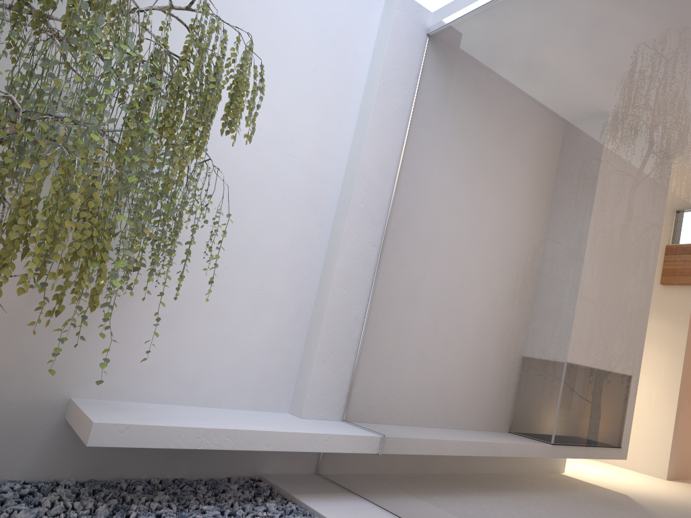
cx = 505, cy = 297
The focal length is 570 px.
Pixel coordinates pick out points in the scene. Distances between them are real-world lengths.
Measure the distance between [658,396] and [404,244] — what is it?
2.10 meters

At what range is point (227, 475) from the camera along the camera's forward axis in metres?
3.44

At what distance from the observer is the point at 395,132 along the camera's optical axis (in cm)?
395

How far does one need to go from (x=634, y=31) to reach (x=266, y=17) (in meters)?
2.29

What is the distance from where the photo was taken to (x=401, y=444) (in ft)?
10.7

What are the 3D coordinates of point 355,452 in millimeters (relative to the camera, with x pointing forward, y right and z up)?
(3270, -847, -893)

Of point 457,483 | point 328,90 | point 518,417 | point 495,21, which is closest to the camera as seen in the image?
point 518,417

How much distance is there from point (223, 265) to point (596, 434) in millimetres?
2434

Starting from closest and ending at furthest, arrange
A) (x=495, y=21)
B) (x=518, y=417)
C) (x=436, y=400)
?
(x=518, y=417), (x=436, y=400), (x=495, y=21)

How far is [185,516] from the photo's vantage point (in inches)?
105

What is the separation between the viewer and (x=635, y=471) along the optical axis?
7.16 feet

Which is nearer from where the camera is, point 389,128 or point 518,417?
point 518,417

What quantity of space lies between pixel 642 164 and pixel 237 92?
68.3 inches

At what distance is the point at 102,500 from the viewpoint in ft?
8.88

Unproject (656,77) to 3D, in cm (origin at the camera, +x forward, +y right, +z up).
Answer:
(254, 66, 99)

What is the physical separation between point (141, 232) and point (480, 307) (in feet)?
5.22

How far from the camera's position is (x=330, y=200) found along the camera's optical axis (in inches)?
151

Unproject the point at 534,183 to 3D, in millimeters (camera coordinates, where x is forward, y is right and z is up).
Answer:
(2949, 142, 594)

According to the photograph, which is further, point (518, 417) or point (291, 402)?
point (291, 402)

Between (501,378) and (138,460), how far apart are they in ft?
6.79

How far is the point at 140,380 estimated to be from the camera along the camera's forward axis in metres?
3.11

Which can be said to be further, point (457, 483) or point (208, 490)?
point (208, 490)

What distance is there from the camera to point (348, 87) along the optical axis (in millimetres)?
3898
